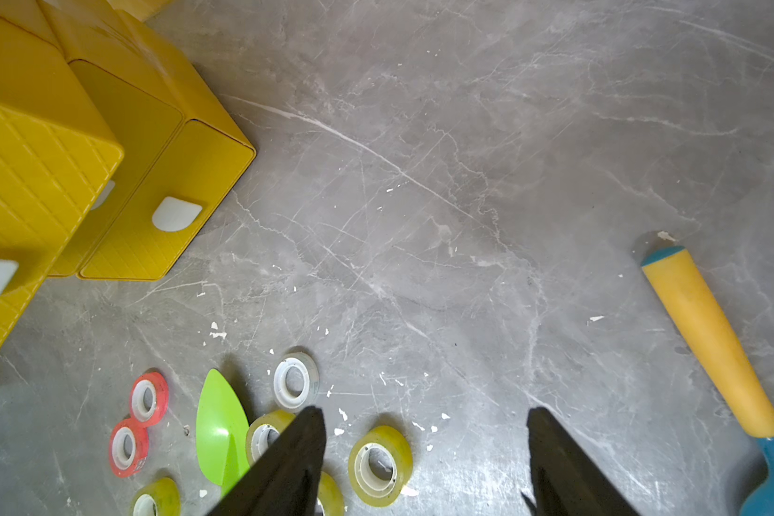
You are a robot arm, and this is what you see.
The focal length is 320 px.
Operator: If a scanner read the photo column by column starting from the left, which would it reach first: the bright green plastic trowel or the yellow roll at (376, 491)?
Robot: The bright green plastic trowel.
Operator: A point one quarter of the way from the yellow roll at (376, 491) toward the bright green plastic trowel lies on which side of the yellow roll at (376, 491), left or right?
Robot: Left.
